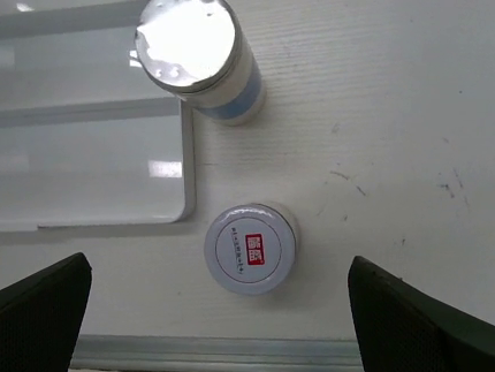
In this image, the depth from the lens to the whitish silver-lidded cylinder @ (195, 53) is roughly 24.5 centimetres.
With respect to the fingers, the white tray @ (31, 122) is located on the left.
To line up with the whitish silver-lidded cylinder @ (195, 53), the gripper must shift left.
